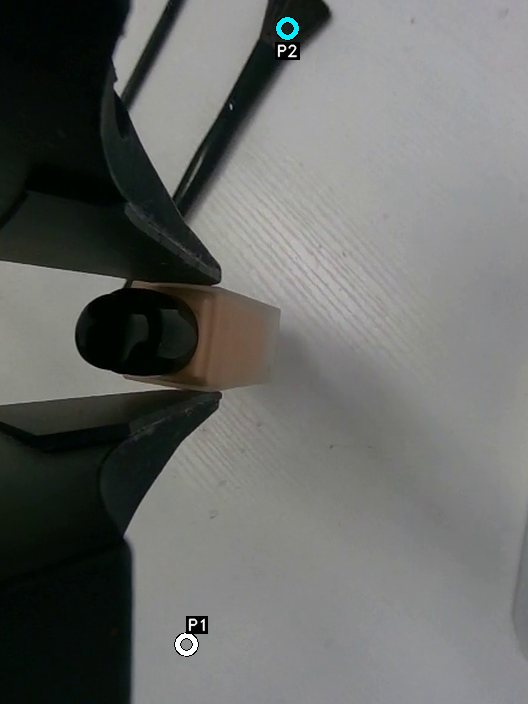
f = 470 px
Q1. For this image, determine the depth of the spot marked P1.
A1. 23.0cm

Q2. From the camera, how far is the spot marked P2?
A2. 21.6cm

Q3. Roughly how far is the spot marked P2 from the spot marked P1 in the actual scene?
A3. 30.2cm

